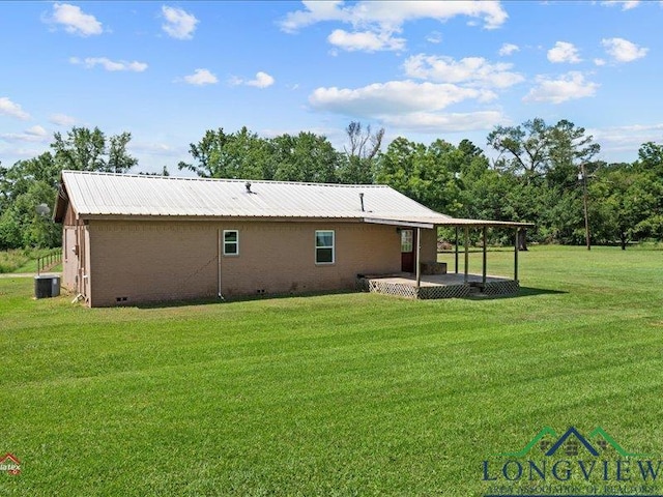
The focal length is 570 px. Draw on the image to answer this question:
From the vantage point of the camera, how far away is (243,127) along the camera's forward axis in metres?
49.4

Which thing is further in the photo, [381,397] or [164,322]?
[164,322]

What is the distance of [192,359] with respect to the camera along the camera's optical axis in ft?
27.6

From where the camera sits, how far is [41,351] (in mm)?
8867

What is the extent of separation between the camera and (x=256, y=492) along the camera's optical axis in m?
4.40

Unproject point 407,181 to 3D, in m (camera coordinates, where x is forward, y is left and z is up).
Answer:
(42.69, -5.69, 5.00)

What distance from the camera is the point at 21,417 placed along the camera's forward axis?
19.4ft

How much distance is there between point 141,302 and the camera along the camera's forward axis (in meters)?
14.7

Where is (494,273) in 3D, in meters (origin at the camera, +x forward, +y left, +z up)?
(22.55, -6.44, -1.00)

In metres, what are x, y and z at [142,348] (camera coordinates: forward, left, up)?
(9.12, 3.02, -1.60)

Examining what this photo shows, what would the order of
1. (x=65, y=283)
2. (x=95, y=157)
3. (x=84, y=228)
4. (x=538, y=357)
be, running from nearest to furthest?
(x=538, y=357)
(x=84, y=228)
(x=65, y=283)
(x=95, y=157)

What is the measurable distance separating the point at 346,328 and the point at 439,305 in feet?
12.7

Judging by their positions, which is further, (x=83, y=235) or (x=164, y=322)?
(x=83, y=235)

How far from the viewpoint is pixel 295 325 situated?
11.2 metres

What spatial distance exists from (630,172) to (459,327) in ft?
194

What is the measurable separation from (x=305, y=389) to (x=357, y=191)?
1556cm

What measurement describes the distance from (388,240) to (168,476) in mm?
14396

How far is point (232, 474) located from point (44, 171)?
5031cm

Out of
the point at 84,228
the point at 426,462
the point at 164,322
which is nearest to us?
the point at 426,462

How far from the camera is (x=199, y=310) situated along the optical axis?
13.4 m

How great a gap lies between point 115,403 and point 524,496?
4380 millimetres

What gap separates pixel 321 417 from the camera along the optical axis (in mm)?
5969
